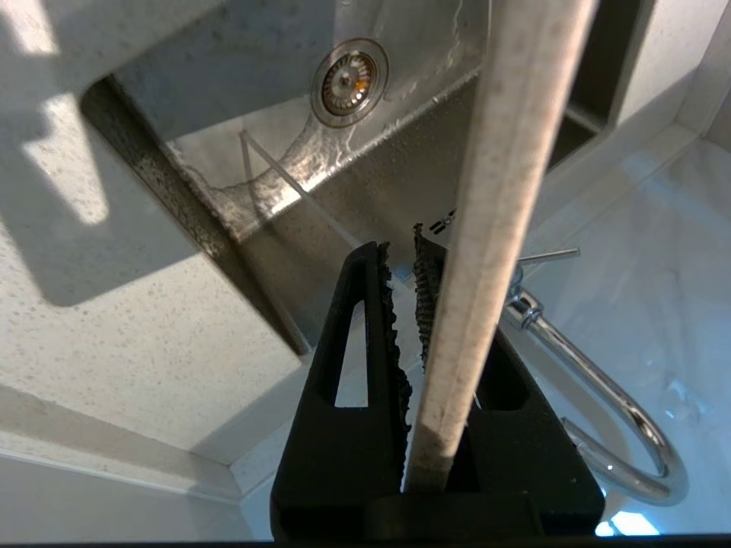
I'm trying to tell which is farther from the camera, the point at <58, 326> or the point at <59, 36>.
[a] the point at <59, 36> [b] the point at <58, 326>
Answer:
b
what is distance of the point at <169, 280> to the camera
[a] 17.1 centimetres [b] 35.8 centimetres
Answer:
b
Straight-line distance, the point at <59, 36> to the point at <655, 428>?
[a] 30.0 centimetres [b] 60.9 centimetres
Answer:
b
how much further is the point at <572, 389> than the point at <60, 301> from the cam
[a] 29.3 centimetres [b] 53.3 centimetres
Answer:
a
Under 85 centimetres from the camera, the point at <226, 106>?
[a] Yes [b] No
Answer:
a
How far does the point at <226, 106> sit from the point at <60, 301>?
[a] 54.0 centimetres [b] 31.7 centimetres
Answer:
b
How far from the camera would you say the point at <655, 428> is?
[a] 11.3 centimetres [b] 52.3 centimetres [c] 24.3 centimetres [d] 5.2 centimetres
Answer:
b
